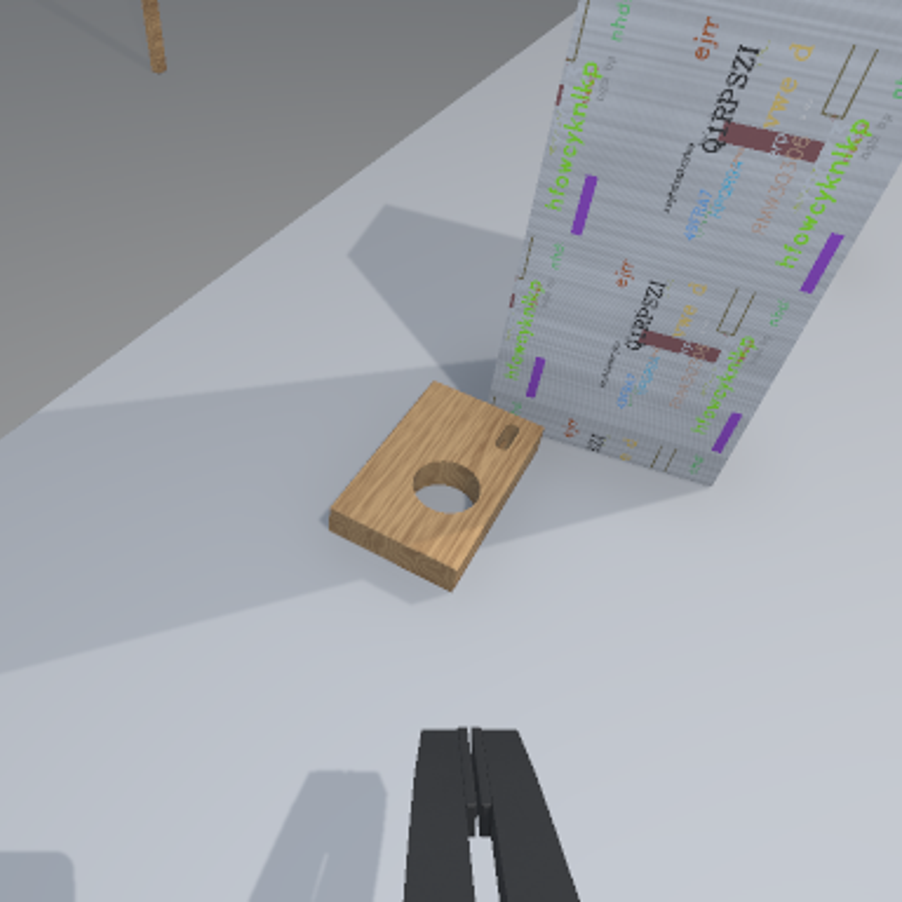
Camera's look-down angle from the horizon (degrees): 46
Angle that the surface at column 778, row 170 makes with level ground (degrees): 90
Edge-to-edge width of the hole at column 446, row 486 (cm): 3
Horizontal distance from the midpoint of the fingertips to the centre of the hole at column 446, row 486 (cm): 13
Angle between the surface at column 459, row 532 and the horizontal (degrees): 1
